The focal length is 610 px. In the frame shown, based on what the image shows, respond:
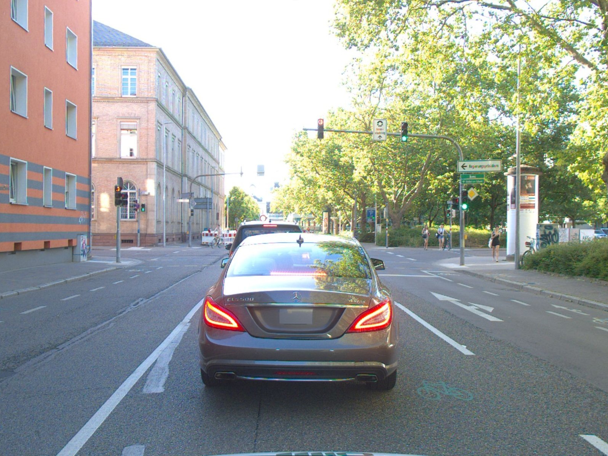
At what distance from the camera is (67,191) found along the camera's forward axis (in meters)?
24.5

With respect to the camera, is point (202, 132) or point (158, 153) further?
point (202, 132)

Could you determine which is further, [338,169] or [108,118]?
[338,169]

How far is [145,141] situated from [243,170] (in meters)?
8.02

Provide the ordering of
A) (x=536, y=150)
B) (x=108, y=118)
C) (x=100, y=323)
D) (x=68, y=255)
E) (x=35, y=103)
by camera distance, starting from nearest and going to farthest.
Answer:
(x=100, y=323) → (x=35, y=103) → (x=68, y=255) → (x=108, y=118) → (x=536, y=150)

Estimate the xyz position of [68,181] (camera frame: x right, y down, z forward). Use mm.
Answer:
(-9699, -1809, 25076)

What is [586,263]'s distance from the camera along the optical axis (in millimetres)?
18030

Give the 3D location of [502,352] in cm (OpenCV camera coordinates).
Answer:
(249, 150, 778)

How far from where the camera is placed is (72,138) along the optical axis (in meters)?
25.2

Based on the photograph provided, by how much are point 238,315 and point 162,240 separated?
140 feet

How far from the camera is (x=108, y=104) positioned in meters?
43.8

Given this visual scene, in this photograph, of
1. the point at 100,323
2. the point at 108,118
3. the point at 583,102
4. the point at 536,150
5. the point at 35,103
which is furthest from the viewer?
the point at 536,150

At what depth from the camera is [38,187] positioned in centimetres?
2115

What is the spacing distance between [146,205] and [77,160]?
18.7m

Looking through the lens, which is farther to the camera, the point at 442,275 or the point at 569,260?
the point at 442,275

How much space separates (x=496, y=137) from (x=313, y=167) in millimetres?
22290

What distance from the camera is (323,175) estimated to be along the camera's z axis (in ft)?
225

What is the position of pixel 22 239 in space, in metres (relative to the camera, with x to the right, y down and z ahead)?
(-9.18, 0.37, 19.86)

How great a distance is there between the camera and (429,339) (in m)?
8.58

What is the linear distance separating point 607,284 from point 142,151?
34345 millimetres

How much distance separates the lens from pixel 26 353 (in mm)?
7752

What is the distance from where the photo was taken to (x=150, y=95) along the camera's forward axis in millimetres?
43877

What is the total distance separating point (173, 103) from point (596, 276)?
136ft
